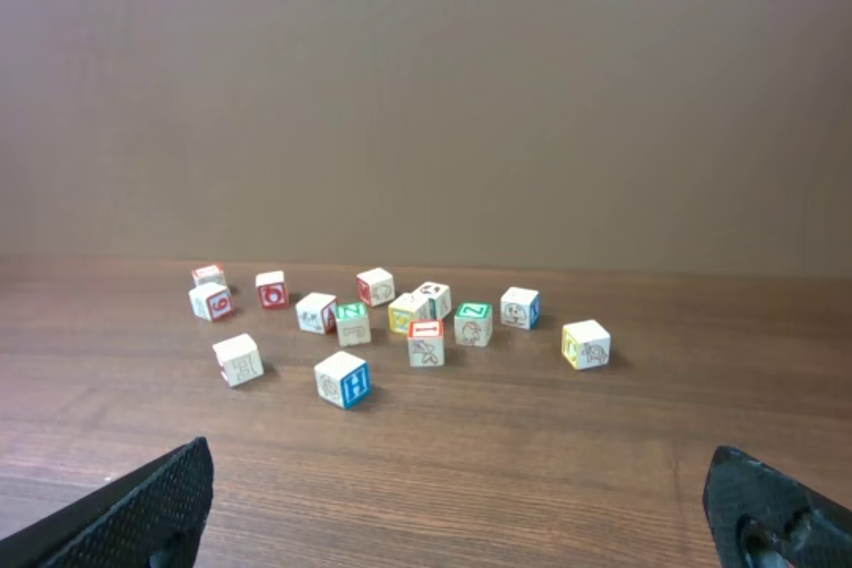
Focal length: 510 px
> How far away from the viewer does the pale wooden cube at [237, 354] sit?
~43.7 cm.
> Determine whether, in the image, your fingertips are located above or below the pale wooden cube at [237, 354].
Below.
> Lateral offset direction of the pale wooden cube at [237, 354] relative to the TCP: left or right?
Left.
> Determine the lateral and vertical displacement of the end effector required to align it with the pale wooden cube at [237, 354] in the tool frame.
19.2 cm to the left, 16.6 cm down.
